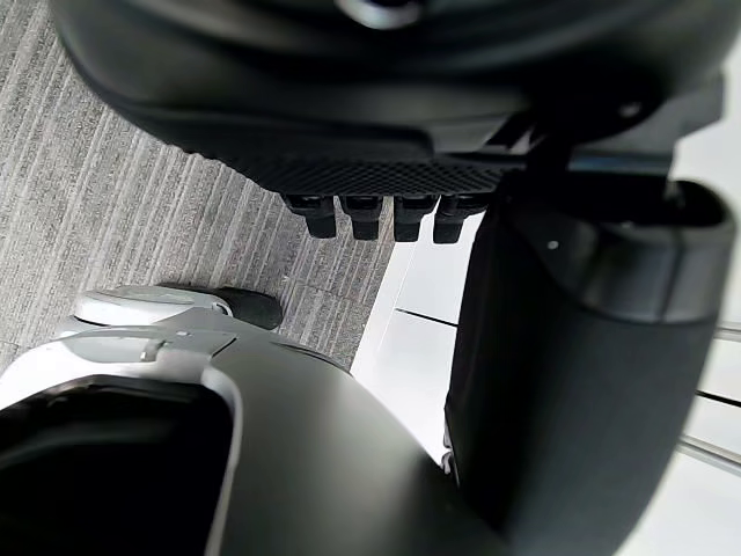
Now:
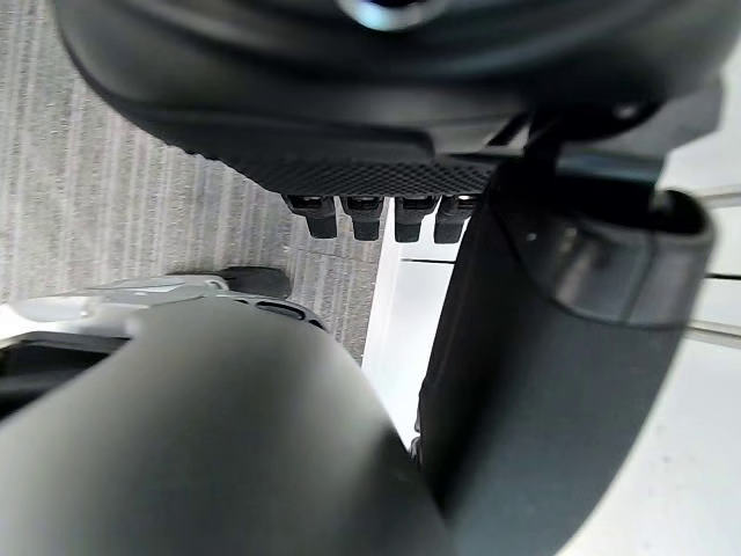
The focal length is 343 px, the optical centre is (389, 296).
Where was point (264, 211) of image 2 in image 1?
[271, 239]
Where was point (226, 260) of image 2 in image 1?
[223, 279]
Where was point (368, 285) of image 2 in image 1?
[358, 326]
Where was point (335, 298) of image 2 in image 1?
[323, 333]
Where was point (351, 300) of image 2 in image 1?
[339, 338]
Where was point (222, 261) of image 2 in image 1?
[220, 279]
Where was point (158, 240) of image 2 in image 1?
[159, 248]
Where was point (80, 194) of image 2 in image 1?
[91, 190]
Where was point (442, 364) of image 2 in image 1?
on the gripper
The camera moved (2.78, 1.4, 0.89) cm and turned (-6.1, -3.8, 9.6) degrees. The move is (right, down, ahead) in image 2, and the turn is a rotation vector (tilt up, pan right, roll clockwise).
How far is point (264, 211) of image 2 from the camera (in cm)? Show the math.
In image 1: (271, 239)
Lens distortion: small
Without the rotation = (271, 239) rotated by (6.1, 3.8, -9.6) degrees = (283, 221)
Shift in x = 283 - 264 = 19 px
Pixels from centre = 283 - 389 = -106 px
Depth = (focal length · move right - pixels from centre · move ahead) / shift = (343 · 2.78 - (-106) · 0.89) / 19 = (953.54 - (-94.34)) / 19 = 1047.88 / 19 = 55.2 cm
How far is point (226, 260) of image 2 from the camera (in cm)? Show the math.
In image 1: (223, 279)
Lens distortion: small
Without the rotation = (223, 279) rotated by (6.1, 3.8, -9.6) degrees = (246, 269)
Shift in x = 246 - 226 = 20 px
Pixels from centre = 246 - 389 = -143 px
Depth = (focal length · move right - pixels from centre · move ahead) / shift = (343 · 2.78 - (-143) · 0.89) / 20 = (953.54 - (-127.27)) / 20 = 1080.81 / 20 = 54.0 cm
